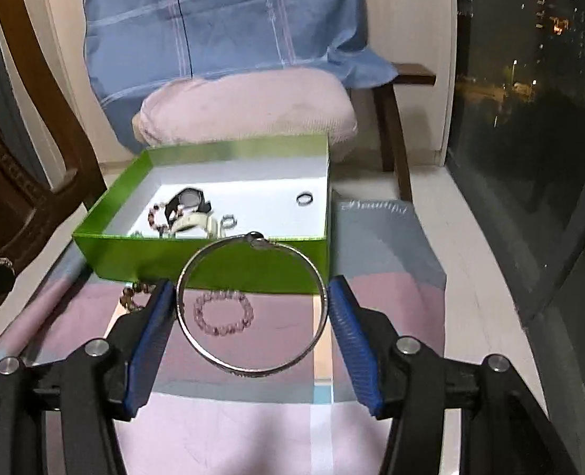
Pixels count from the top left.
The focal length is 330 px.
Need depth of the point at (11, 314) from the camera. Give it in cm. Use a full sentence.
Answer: The point at (11, 314) lies at roughly 25.4cm from the camera.
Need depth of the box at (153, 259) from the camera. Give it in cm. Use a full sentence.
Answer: The box at (153, 259) lies at roughly 29.9cm from the camera.
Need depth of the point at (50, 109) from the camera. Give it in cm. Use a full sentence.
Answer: The point at (50, 109) lies at roughly 30.7cm from the camera.
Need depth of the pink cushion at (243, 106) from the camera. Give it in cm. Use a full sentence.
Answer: The pink cushion at (243, 106) lies at roughly 50.3cm from the camera.
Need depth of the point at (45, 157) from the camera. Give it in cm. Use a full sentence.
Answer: The point at (45, 157) lies at roughly 104.4cm from the camera.
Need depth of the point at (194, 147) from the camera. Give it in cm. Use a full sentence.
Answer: The point at (194, 147) lies at roughly 43.4cm from the camera.
